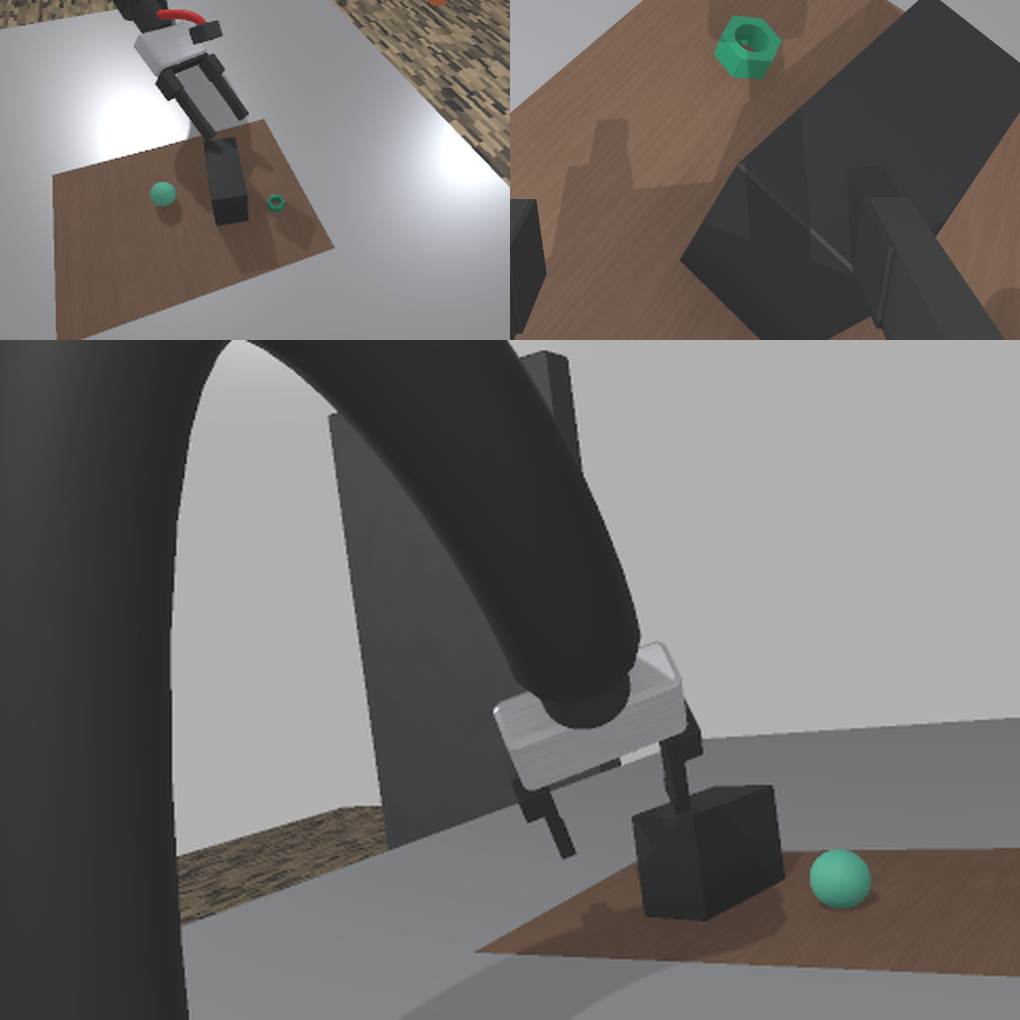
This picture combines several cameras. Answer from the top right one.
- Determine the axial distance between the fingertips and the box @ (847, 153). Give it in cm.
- 3.0 centimeters
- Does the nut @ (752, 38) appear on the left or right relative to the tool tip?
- right
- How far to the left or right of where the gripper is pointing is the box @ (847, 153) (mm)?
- 41 millimeters to the right
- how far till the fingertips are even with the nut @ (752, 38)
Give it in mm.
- 153 millimeters
